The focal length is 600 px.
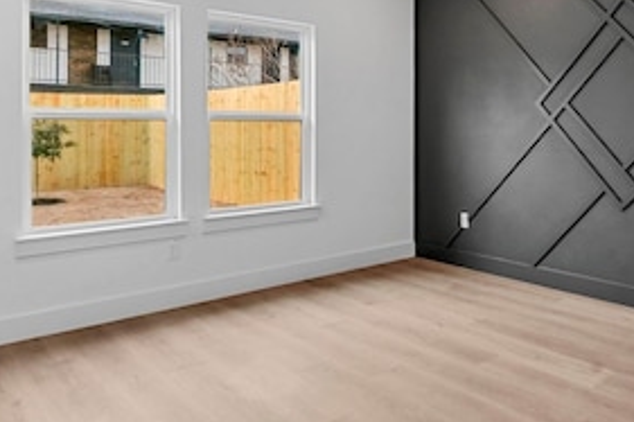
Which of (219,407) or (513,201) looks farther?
(513,201)

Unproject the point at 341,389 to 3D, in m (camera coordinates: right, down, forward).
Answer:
(0.15, 0.82, 3.02)

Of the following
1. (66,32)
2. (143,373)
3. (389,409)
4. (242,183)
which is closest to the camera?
(389,409)

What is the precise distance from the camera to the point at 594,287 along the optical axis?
160 inches

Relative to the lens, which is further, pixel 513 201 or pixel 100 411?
pixel 513 201

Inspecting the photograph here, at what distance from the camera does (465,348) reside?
3369mm

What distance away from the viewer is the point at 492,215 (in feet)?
16.0

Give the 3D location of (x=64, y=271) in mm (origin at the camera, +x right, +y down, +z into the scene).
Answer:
(-1439, 328, 4192)

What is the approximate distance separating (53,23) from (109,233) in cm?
135

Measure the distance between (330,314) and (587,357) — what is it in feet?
5.54

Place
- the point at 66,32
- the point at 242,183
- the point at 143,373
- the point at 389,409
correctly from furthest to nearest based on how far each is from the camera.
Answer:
the point at 242,183 > the point at 66,32 > the point at 143,373 > the point at 389,409

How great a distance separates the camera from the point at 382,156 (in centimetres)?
544

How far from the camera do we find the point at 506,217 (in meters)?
4.75

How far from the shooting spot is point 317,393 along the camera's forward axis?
299cm

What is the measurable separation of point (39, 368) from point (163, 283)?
1.03 metres

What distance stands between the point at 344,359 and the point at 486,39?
2.87 meters

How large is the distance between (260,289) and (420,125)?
2039 mm

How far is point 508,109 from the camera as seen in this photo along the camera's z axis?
182 inches

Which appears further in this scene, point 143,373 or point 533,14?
point 533,14

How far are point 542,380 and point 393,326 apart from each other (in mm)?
1137

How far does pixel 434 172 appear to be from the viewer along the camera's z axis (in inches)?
214

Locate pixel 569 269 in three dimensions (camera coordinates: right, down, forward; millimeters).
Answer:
(1877, 449, 4270)

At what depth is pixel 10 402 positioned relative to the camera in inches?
127
